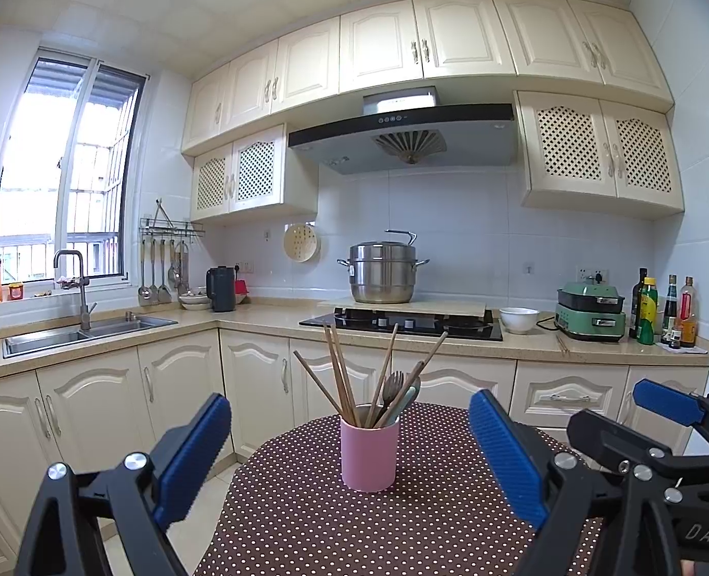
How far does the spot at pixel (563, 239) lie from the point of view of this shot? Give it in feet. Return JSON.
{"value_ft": 4.0}
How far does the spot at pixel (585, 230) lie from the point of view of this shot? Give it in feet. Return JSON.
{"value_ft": 3.8}
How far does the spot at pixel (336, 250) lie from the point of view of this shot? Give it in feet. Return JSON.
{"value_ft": 5.6}
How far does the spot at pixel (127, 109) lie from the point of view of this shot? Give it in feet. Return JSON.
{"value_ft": 4.4}
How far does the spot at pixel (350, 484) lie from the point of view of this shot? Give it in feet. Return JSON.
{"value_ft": 1.3}
